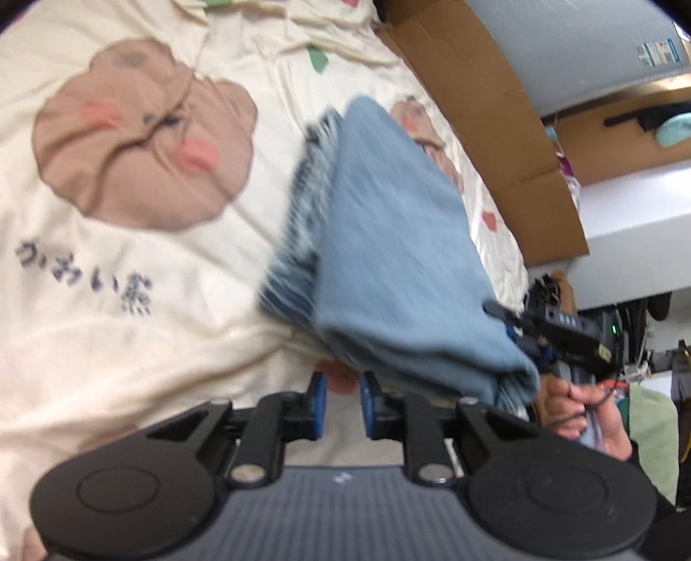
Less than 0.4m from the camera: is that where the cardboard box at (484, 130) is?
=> No
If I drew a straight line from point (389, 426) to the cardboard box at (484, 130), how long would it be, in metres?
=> About 0.80m.
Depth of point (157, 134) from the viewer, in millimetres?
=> Roughly 191mm.
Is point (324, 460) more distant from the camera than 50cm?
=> No
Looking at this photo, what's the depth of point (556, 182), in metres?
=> That's 0.60m.
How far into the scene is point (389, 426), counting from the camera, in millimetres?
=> 97mm or so.
